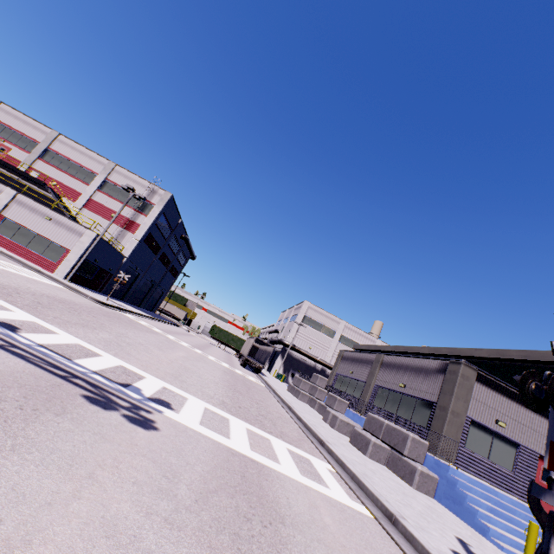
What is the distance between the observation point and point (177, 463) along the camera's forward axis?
441 centimetres

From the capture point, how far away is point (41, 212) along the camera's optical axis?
25.6m

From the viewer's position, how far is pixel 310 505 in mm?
5363

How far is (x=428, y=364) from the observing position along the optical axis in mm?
17516

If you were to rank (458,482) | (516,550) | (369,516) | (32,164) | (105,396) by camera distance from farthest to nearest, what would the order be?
(32,164) > (458,482) > (516,550) > (369,516) > (105,396)

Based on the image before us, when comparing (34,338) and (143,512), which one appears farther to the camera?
(34,338)

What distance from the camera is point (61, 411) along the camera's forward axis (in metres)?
4.18

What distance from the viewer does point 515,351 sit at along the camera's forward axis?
2055 centimetres

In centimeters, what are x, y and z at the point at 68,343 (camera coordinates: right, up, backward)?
(-583, -185, -776)

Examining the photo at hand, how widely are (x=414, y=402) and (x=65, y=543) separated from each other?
18.9m

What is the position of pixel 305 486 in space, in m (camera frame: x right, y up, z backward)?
(0.63, -4.69, -6.19)

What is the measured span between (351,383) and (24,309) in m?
24.2

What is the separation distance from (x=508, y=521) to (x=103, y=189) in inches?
1741

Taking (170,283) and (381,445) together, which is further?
(170,283)

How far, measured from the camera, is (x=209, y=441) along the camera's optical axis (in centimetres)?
595

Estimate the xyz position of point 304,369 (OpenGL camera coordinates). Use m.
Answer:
(4.96, -16.76, -50.34)

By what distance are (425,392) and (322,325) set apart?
36.4 m

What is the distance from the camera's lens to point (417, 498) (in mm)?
9617

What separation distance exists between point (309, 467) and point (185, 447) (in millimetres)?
4276

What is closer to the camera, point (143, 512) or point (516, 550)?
point (143, 512)

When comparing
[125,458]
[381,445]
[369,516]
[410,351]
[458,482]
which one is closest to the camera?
[125,458]

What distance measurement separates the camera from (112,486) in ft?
10.5

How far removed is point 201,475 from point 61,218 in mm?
29716
